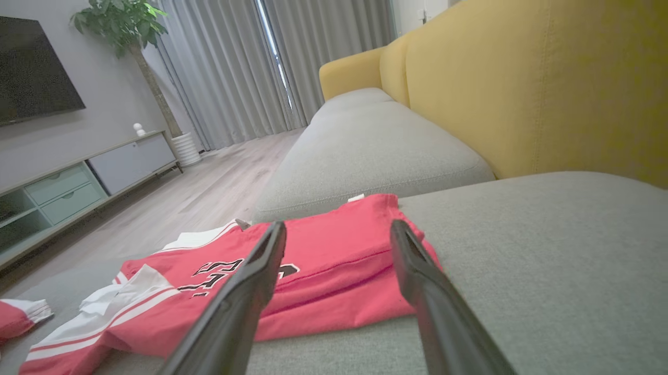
If you measured straight from the spot at <215, 63> to the spot at <125, 26> with a ruler, what would you get (m)?
1.0 m

Which is nearer to the camera, would you say: the spot at <383, 277> or the spot at <86, 209>?
the spot at <383, 277>

how far away is the spot at <215, 63> from the camera in this shot
In m, please.
3.3 m

Report the point-to-point distance between the spot at <383, 277> and the spot at <365, 55>. In m, please.
2.7 m

Depth estimate for the spot at <351, 141>, please. In m, please.
0.8 m

What's the camera depth reading for the spot at <415, 26> (m)?
2.1 m

Compute the depth of the spot at <125, 26> in camera coordinates. In m, please.
2.5 m

how far apart the spot at <351, 141> and the spot at <415, 26>
In m, please.
2.0 m

